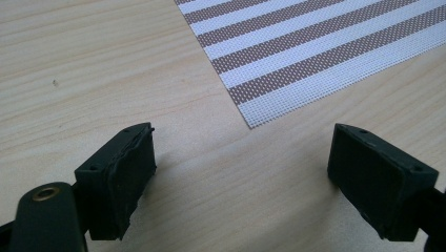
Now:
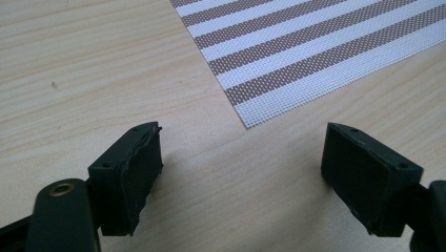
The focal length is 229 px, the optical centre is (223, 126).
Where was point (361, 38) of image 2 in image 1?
[366, 36]
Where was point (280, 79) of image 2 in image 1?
[284, 78]
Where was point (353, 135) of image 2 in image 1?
[363, 137]
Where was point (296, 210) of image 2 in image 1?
[300, 212]
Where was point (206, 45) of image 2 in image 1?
[209, 43]
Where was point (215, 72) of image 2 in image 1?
[218, 71]
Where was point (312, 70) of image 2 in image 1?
[317, 69]
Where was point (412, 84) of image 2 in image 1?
[419, 84]
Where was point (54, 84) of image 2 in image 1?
[55, 82]
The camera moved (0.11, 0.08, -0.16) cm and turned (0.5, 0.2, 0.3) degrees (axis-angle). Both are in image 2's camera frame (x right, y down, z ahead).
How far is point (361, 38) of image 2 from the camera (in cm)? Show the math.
In image 1: (366, 36)
Lens distortion: small
Corrected for the turn = (366, 36) rotated by (-0.5, -0.2, -0.3) degrees = (364, 38)
Disparity in x = 364 - 361 = 3 px, too small to triangulate
Estimated depth ≈ 14.6 cm
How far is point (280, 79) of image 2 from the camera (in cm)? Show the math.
In image 1: (284, 78)
Lens distortion: small
Corrected for the turn = (284, 78) rotated by (-0.5, -0.2, -0.3) degrees = (283, 80)
Disparity in x = 283 - 280 = 3 px, too small to triangulate
Estimated depth ≈ 12.9 cm
